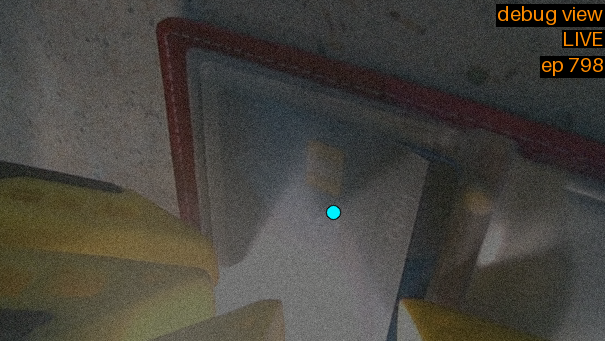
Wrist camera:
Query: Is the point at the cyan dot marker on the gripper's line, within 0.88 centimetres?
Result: No.
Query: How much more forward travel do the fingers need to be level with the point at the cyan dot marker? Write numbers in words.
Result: One centimetre.
